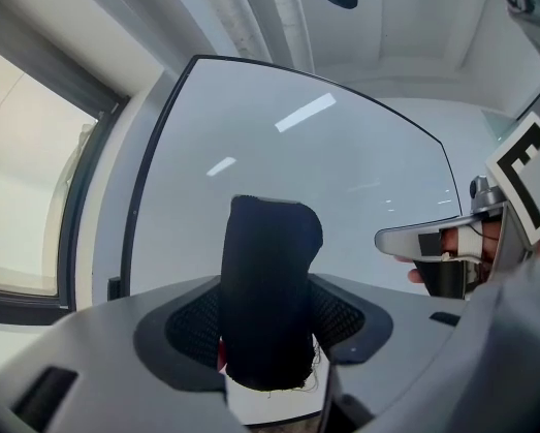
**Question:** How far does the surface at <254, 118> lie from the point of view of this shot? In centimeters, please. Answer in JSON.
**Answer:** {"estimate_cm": 28.3}

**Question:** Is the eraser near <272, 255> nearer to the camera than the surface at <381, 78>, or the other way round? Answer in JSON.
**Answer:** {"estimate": "eraser near <272, 255>"}

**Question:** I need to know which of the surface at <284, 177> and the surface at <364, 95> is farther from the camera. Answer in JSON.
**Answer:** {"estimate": "surface at <364, 95>"}

